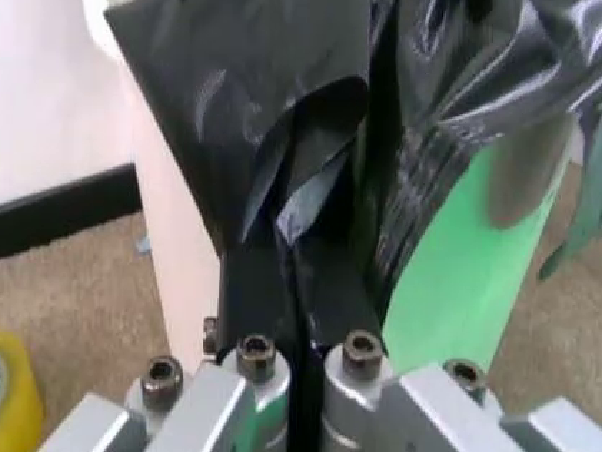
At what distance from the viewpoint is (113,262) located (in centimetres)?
50.8

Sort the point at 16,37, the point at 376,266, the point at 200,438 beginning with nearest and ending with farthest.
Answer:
the point at 200,438 → the point at 376,266 → the point at 16,37

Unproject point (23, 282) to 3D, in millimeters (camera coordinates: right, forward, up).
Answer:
(-307, 476, -47)

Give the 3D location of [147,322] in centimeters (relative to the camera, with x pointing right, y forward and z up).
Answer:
(-15.5, 45.4, -7.4)

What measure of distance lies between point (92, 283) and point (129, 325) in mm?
71

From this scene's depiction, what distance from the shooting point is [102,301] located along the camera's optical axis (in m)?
0.467

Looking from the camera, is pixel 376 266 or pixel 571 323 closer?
pixel 376 266

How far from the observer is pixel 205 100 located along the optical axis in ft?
0.411

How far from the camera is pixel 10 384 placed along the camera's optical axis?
339 millimetres

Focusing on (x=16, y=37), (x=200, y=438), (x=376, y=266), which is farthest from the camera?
(x=16, y=37)

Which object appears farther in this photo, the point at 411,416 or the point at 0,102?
the point at 0,102

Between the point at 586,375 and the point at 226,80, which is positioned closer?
the point at 226,80

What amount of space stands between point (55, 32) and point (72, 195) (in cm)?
14.3

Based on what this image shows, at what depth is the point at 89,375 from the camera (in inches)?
15.88

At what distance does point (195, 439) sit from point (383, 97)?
0.079m

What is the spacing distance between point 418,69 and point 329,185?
30 millimetres

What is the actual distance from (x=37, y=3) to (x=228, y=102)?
0.418 meters

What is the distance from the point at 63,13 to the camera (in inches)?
17.65

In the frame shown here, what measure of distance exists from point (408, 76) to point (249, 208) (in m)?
0.046

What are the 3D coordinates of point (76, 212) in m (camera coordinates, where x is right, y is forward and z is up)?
(-0.270, 0.529, 0.012)

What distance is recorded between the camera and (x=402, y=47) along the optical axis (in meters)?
0.118

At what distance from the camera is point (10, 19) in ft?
1.389

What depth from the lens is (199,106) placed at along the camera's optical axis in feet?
0.413
